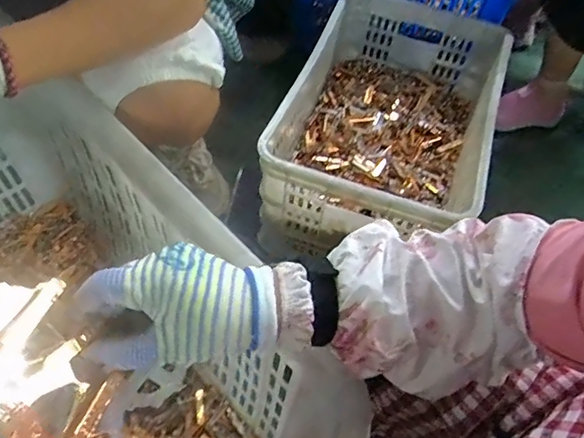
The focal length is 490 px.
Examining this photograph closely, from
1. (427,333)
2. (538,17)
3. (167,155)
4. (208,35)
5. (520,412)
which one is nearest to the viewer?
(427,333)

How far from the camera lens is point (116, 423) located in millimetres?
743

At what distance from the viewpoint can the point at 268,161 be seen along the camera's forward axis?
775mm

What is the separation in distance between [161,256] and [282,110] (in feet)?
1.58

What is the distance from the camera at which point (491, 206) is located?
1246mm

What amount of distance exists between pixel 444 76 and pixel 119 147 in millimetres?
704

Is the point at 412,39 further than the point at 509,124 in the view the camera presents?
No

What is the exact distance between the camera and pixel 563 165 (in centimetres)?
111.5

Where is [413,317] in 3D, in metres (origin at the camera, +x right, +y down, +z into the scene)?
(0.092, 0.075, 0.377)

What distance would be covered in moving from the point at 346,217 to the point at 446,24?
45.8 centimetres

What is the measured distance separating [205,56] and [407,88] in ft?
1.68

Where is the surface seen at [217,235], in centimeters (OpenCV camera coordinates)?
(-8.2, 1.9, 54.4)

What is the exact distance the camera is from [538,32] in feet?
3.83

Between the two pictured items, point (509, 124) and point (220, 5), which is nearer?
point (220, 5)

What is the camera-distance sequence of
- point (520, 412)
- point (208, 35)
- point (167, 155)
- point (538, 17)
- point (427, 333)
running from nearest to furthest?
1. point (427, 333)
2. point (520, 412)
3. point (208, 35)
4. point (167, 155)
5. point (538, 17)

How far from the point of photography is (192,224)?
548 millimetres

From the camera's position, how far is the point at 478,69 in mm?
1000

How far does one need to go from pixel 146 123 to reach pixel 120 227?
237 millimetres

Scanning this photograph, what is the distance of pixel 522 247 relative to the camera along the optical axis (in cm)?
35.9

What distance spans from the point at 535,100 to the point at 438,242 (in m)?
0.88

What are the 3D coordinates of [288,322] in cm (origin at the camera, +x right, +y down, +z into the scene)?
(-0.3, 7.7, 36.4)

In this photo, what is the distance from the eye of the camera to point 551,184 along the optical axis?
3.834 ft

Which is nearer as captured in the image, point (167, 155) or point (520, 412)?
point (520, 412)
